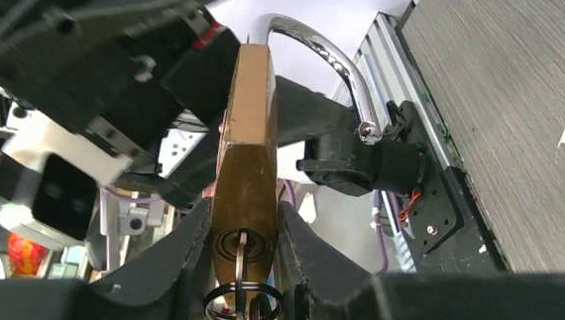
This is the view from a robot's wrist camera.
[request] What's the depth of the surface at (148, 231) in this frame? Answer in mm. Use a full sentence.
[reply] The surface at (148, 231) is at a depth of 844 mm.
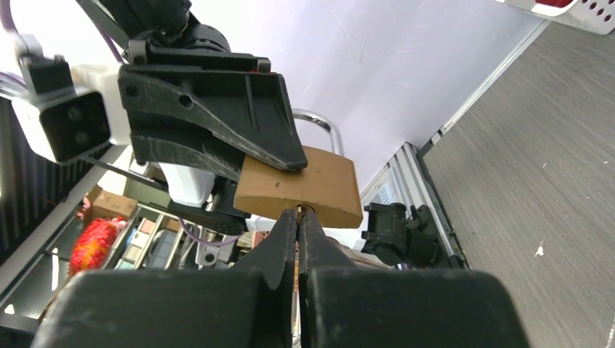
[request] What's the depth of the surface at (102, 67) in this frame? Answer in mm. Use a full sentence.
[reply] The surface at (102, 67) is at a depth of 209 mm.
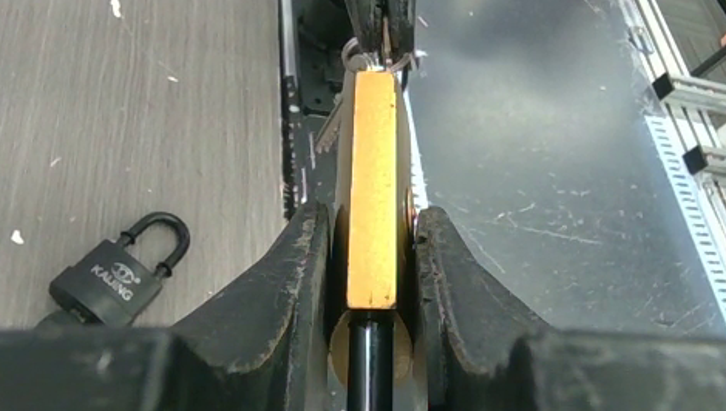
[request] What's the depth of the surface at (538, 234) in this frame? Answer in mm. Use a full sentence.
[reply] The surface at (538, 234) is at a depth of 653 mm.
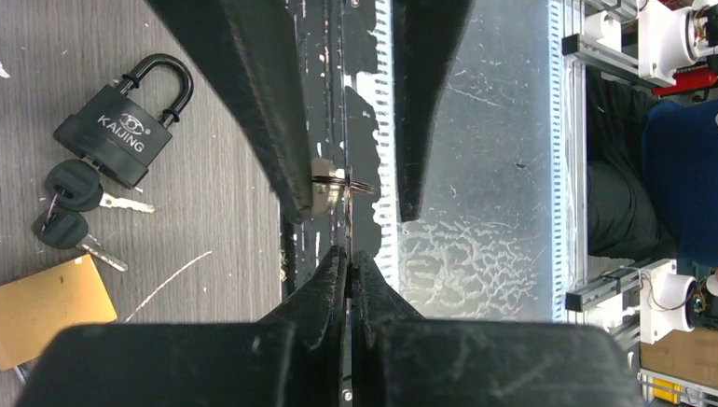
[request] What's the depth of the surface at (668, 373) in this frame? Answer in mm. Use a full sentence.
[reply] The surface at (668, 373) is at a depth of 2861 mm.
